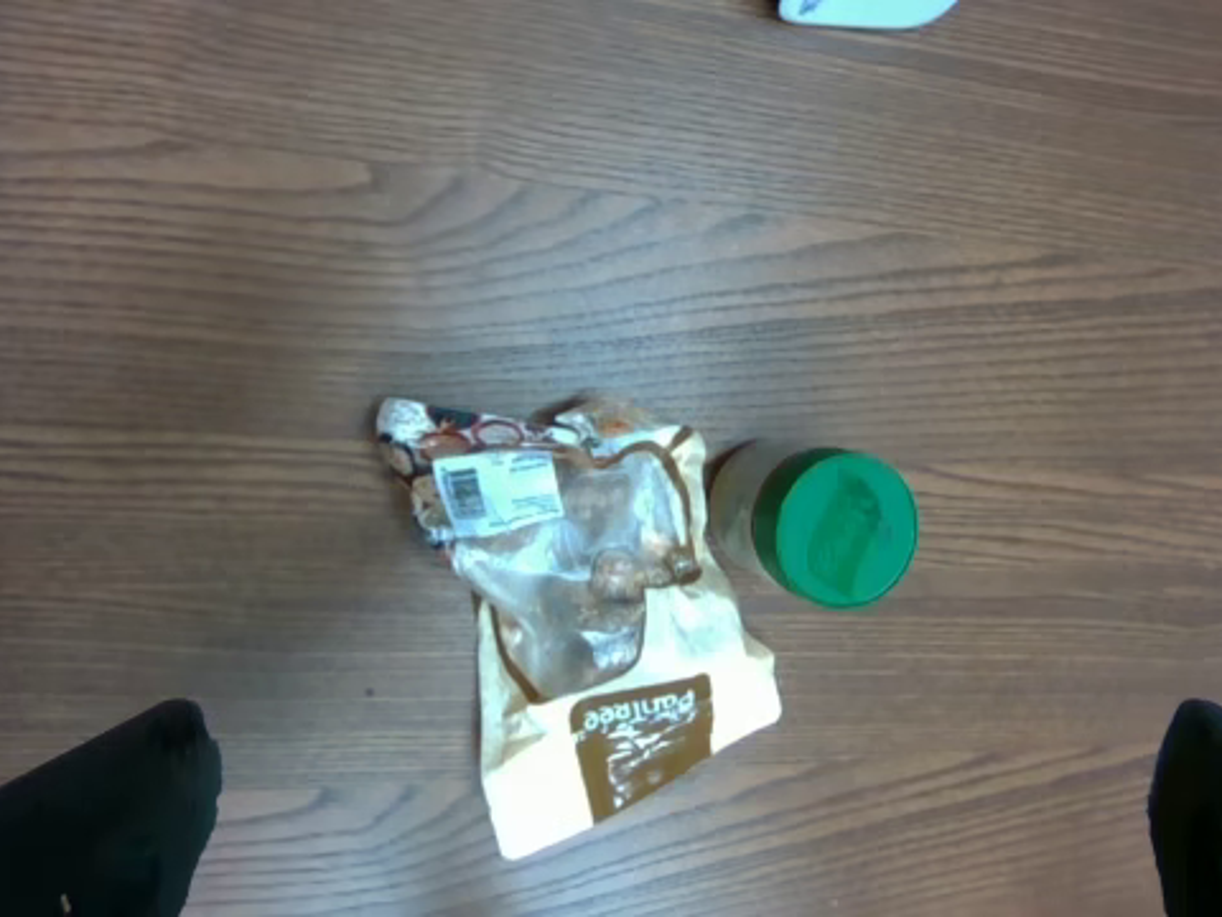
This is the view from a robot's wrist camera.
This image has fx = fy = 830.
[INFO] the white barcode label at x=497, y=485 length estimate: 5.0cm
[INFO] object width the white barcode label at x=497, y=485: 3.6cm
